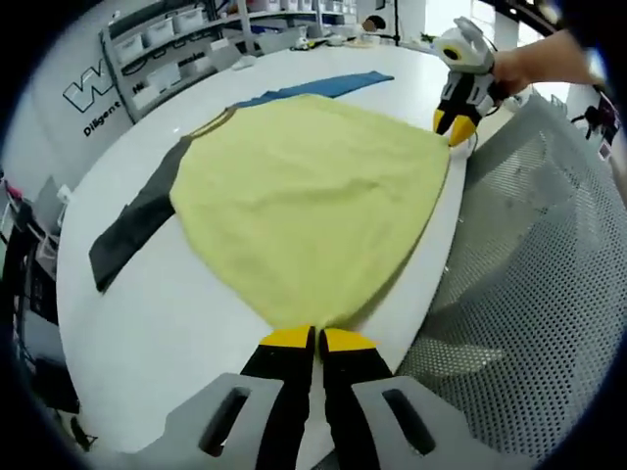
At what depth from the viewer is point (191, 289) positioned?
0.16 m

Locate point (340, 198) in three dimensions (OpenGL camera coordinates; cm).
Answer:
(2.2, 3.5, -19.9)

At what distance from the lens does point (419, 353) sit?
121mm

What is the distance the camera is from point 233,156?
0.26 meters

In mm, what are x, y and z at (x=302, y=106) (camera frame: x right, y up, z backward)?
(-28, 233, -327)

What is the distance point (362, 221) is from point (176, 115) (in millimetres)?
658

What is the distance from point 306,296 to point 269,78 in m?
0.65

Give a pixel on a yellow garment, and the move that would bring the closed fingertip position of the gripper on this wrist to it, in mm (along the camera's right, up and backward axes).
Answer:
(304, 196), offset (-11, 88, -77)

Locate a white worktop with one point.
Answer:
[147,323]

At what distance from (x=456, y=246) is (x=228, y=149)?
12.38 inches

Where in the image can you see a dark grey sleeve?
[137, 220]

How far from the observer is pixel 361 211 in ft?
0.62

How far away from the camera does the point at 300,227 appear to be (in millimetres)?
185

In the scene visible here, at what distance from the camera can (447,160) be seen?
22.7 centimetres

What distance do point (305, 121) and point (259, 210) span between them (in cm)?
18.4

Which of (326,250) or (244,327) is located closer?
(244,327)

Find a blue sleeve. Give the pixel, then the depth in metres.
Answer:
[323,86], 0.395 metres

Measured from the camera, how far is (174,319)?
0.479ft

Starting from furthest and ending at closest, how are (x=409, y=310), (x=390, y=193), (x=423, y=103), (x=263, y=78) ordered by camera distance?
1. (x=263, y=78)
2. (x=423, y=103)
3. (x=390, y=193)
4. (x=409, y=310)

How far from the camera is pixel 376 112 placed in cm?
30.4

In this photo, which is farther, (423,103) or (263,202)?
(423,103)
